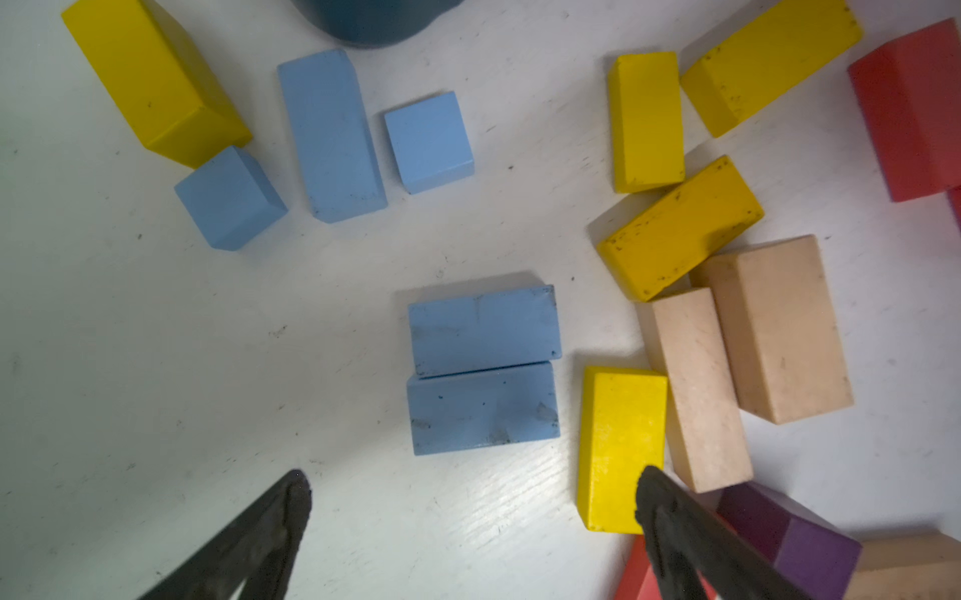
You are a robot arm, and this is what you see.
### Which side of the oblong brick near (331, 135), left or right from the camera's view, is farther from the yellow block near (621, 441) for a hand to reach in?
a: right
b: left
b

### If you cut the photo vertically between the oblong brick near (331, 135) and the yellow block near (621, 441), would the yellow block near (621, 441) be on the right-hand piece?
a: yes
b: no
a

